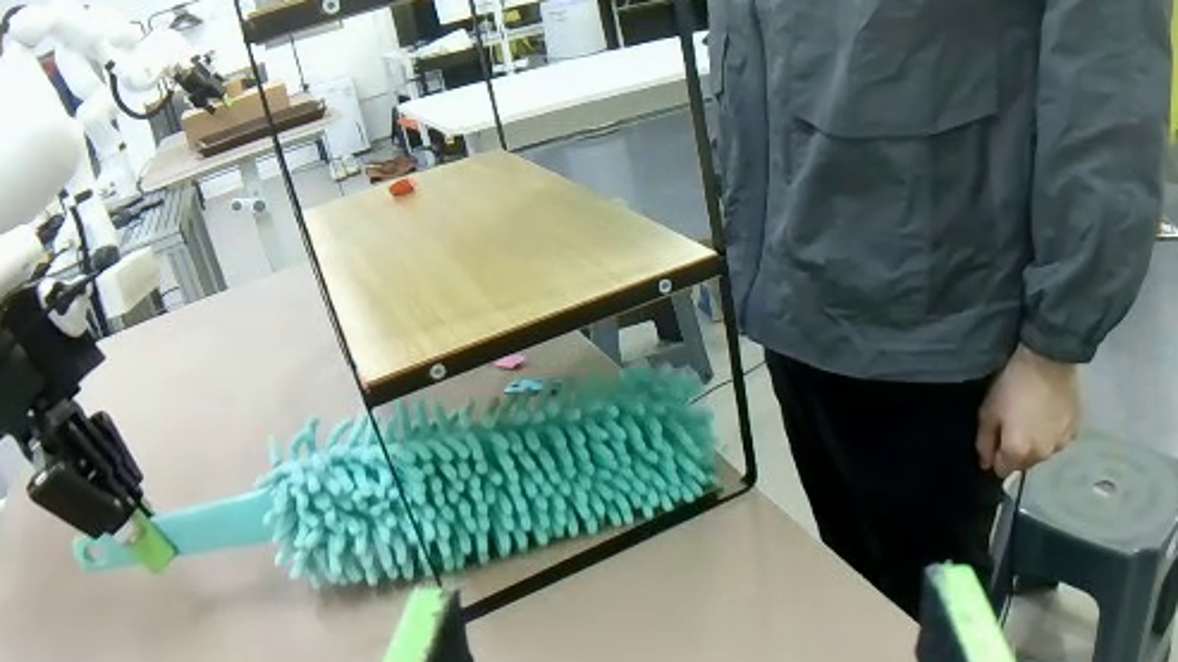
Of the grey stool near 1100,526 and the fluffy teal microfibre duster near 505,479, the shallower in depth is the fluffy teal microfibre duster.
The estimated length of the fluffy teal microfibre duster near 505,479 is 289 mm.
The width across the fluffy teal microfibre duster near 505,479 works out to 92 mm.
